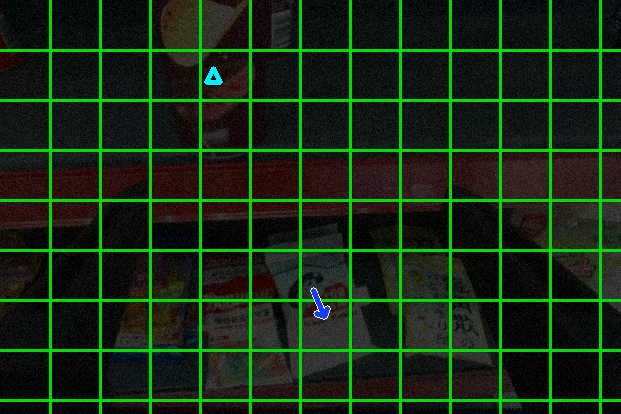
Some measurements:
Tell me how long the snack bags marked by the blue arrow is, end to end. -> 0.240 m.
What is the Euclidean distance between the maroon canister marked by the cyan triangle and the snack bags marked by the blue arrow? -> 0.470 m.
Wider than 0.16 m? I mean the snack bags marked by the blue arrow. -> No.
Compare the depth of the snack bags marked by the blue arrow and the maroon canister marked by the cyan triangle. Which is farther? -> The snack bags.
